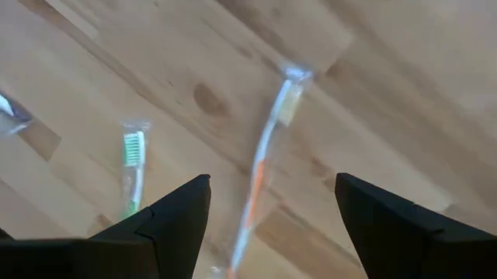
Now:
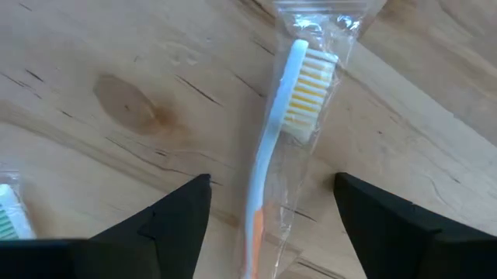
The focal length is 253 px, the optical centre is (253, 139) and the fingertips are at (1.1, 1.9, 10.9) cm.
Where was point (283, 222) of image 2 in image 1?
[272, 176]
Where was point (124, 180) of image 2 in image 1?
[198, 139]
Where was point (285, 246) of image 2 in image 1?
[270, 191]
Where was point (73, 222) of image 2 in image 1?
[164, 165]
